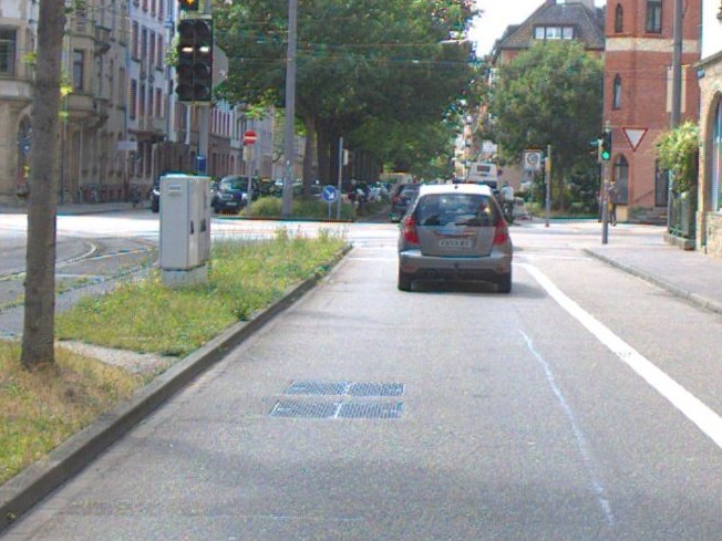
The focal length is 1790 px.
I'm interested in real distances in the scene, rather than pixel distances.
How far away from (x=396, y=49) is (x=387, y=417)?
66.4 metres

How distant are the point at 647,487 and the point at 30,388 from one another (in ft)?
14.3

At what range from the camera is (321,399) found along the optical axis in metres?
13.1

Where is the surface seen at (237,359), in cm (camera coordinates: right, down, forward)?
(-110, 75, 1614)

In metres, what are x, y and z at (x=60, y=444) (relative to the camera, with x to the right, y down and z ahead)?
(-1.64, 0.90, 9.97)

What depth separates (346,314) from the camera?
21.9 meters

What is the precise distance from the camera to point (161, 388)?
12.9 meters

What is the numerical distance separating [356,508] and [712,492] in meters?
1.92

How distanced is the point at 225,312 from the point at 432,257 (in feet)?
25.5

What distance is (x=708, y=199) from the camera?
43737 mm

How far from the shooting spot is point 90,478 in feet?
31.6

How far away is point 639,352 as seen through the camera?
57.5ft

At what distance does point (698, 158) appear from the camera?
46582 millimetres

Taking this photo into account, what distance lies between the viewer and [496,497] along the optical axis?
29.6 feet

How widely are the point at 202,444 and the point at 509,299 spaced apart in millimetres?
14538

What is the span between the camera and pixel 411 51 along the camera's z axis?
79080mm

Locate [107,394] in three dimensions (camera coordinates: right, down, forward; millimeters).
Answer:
(-1651, 770, 11889)
